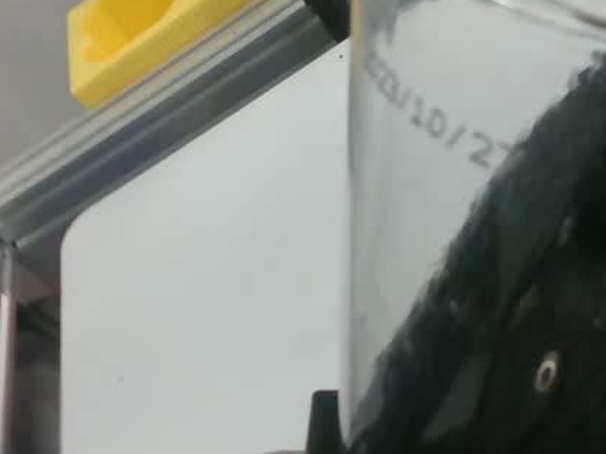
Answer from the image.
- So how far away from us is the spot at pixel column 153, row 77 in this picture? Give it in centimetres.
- 66.2 centimeters
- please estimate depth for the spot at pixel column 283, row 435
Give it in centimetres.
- 42.7 centimeters
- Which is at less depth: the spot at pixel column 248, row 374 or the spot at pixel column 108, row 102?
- The spot at pixel column 248, row 374
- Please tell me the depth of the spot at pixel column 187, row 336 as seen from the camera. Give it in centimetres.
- 48.6 centimeters
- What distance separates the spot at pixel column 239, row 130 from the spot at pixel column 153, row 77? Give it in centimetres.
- 15.5 centimeters
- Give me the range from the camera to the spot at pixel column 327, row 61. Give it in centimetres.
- 52.9 centimeters
